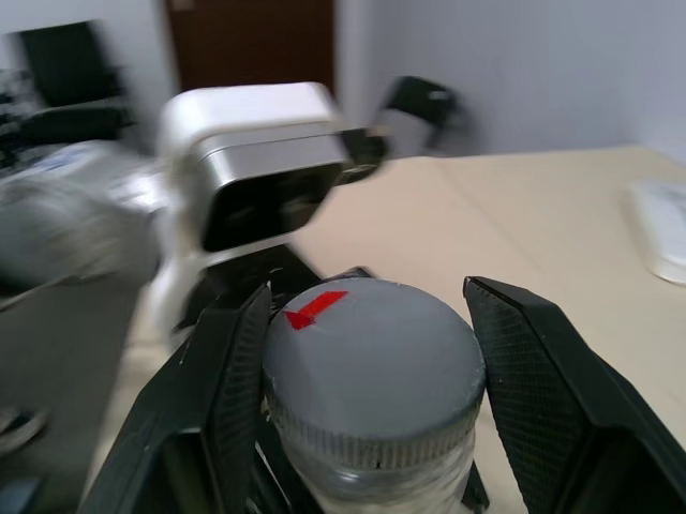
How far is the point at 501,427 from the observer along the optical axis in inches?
3.26

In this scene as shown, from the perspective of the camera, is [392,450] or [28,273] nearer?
[392,450]

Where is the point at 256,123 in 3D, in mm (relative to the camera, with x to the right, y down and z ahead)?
(-20, -34, 107)

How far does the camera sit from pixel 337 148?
0.380 feet

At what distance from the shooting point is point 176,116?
0.108m

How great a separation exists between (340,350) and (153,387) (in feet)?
0.120

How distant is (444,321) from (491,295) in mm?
12

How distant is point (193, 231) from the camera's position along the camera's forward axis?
0.124 metres

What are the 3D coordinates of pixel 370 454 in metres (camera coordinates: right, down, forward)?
(0.006, 0.034, 0.073)

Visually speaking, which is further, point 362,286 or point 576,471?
point 362,286

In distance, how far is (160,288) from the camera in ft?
0.483

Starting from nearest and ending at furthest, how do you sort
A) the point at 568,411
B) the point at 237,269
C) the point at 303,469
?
the point at 568,411 < the point at 303,469 < the point at 237,269

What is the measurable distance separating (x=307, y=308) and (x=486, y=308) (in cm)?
4.0

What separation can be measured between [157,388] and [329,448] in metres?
0.032

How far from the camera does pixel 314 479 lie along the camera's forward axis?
0.083m

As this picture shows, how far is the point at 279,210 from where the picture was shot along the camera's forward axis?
124mm

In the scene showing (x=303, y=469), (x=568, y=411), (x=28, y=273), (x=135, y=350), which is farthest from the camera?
(x=135, y=350)

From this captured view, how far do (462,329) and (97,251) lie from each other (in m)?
0.188

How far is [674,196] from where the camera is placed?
49.9cm

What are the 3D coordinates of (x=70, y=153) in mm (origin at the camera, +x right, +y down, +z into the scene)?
(-130, -51, 204)

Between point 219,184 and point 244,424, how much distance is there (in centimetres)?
5.4

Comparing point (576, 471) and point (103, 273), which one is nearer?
point (576, 471)

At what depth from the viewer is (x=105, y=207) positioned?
0.652 feet
